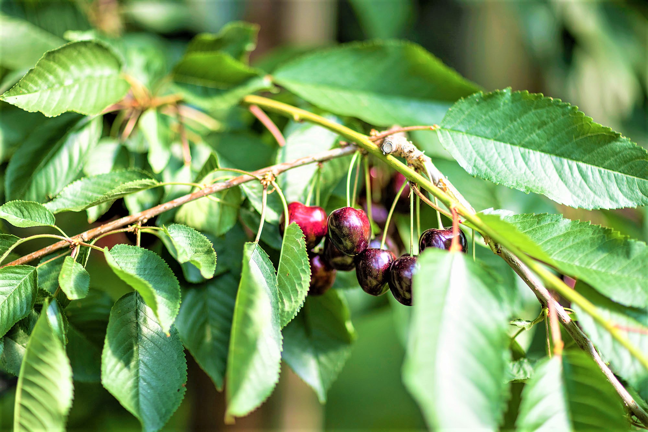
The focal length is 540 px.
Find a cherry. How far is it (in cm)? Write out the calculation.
Location: (440, 239)
Edge pixels: (418, 239), (465, 239)
Size in the image = 465 - 418 = 47 px
Real size ~ 1.9 cm
Distance from the camera = focal length * real size / size in the image = 540 * 1.9 / 47 = 21.8 cm
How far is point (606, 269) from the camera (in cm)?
20.3
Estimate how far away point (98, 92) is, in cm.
27.7
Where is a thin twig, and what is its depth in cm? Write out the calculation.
Location: (267, 124)
Edge pixels: (251, 105), (285, 145)
Size in the image = sqrt((285 - 251)**2 + (145 - 105)**2) = 52 px
Real size ~ 3.1 cm
Distance from the camera = focal length * real size / size in the image = 540 * 3.1 / 52 = 32.2 cm
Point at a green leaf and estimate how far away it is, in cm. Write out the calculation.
Location: (376, 82)
Edge pixels: (272, 74), (477, 89)
Size in the image = sqrt((477 - 272)**2 + (89 - 74)**2) = 206 px
Real size ~ 12.4 cm
Distance from the camera = focal length * real size / size in the image = 540 * 12.4 / 206 = 32.5 cm
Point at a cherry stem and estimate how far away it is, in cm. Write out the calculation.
Location: (368, 194)
Edge pixels: (365, 155), (372, 238)
Size in the image = sqrt((372 - 365)**2 + (238 - 155)**2) = 83 px
Real size ~ 4.1 cm
Distance from the camera = focal length * real size / size in the image = 540 * 4.1 / 83 = 26.7 cm
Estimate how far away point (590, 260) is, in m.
0.205
